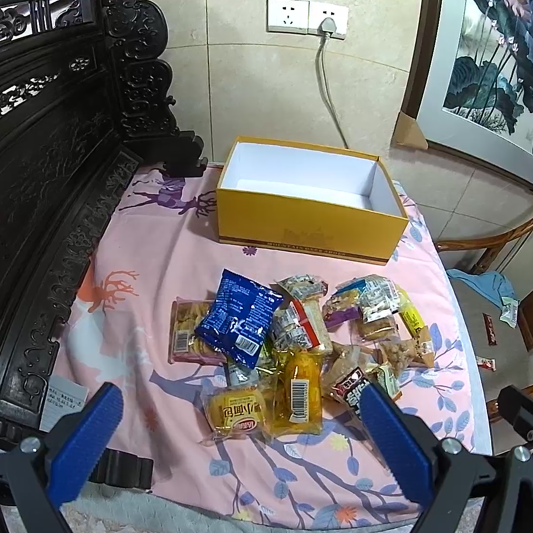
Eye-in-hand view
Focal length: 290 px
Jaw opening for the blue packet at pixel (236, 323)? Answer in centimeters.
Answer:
about 8.3 centimeters
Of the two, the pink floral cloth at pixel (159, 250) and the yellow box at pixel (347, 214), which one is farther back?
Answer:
the pink floral cloth
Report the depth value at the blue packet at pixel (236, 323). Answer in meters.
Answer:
about 0.383 meters
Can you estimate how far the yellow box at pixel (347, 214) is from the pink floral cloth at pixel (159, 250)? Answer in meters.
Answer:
about 0.340 meters
